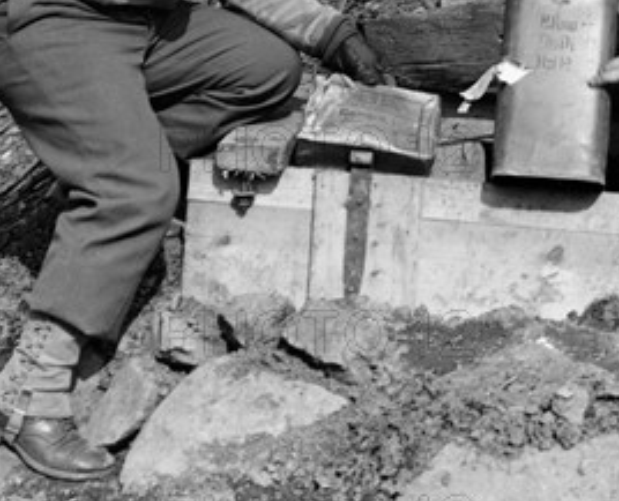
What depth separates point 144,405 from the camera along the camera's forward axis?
5.12m

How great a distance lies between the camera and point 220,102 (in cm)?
555

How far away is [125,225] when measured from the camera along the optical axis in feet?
16.7

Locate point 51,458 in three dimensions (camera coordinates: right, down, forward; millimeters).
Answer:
(-749, 603, 4988)

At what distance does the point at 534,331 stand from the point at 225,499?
3.53 ft

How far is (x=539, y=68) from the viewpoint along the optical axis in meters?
5.20

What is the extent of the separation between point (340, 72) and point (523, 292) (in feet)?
3.48

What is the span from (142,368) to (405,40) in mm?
1510

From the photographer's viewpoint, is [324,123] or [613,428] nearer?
[613,428]

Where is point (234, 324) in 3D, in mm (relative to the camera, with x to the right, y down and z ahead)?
(-235, 231, 5321)

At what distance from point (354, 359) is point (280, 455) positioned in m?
0.39

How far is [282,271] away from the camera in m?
5.50

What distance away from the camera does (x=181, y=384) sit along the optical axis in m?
5.09

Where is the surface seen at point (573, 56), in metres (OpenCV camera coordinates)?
(0.83, -0.60, 5.18)

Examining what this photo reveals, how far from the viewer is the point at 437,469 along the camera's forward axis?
4.57m

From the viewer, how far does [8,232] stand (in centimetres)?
625

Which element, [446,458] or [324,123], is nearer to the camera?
[446,458]

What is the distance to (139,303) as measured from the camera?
5626mm

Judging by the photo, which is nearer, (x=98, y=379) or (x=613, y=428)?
(x=613, y=428)

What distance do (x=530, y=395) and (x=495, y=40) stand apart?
1542 mm

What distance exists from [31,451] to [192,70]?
1.34 meters
